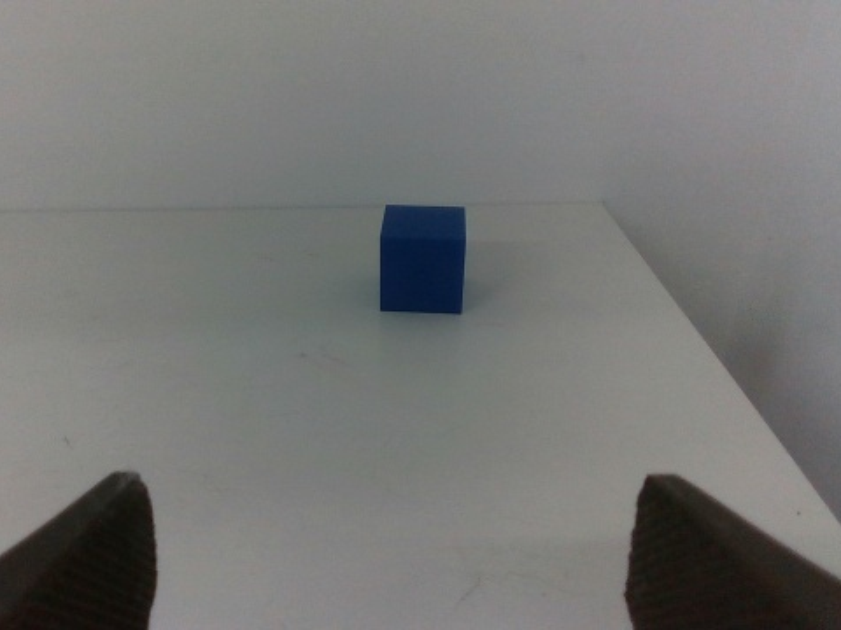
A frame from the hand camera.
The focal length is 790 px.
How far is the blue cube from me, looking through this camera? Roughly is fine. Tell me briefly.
It's about 467 millimeters away.
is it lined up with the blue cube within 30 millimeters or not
No
